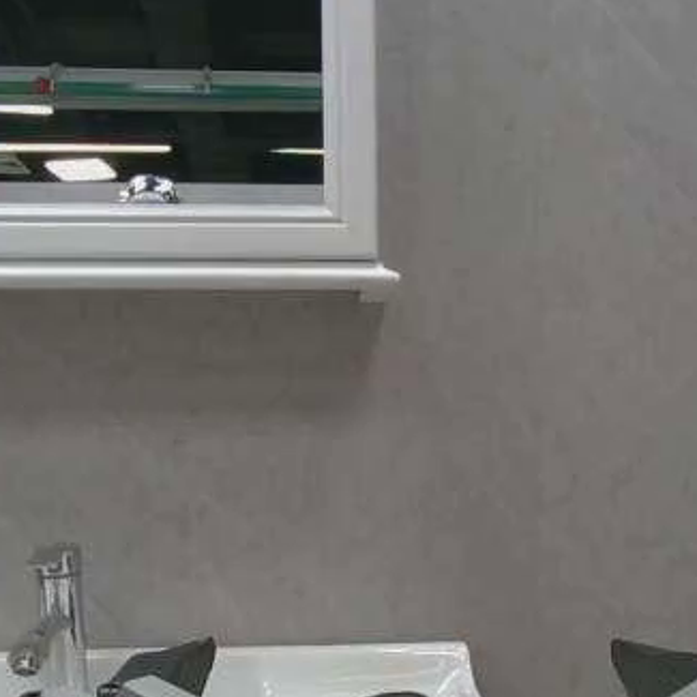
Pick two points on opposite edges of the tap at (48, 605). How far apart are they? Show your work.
Physical size ~ 11.2 cm
Edge pixels: (48, 547), (48, 663)
Size in the image = 663 - 547 = 116 px
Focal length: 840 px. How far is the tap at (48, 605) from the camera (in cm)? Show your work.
Distance = focal length * physical size / size in the image = 840 * 11.2 / 116 = 81.1 cm
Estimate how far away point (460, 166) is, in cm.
86.9
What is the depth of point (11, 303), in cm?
84.1
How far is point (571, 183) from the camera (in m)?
0.881
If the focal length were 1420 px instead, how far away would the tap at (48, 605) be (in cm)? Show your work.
Distance = focal length * physical size / size in the image = 1420 * 11.2 / 116 = 137.1 cm
